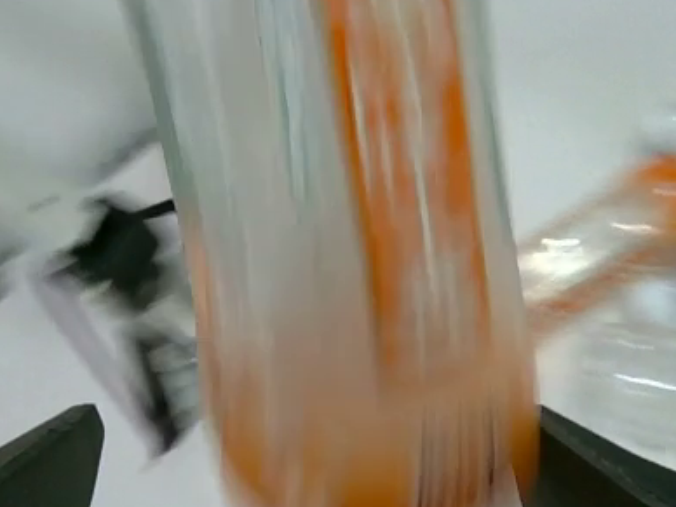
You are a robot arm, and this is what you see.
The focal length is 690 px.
(1) I'm wondering how far point (194,419) is from point (405,164). [cm]
Solution: 51.4
(2) From where this photo was taken, how far away is point (405,164) (cm)?
Solution: 10.8
(3) Give me the range from the camera to point (265,162). [cm]
Solution: 11.1
(4) Camera-wise, point (147,493) or point (600,488), which is closer?
Solution: point (600,488)
(5) Looking at this photo, what's the depth of point (251,436) (cm)?
Solution: 12.3
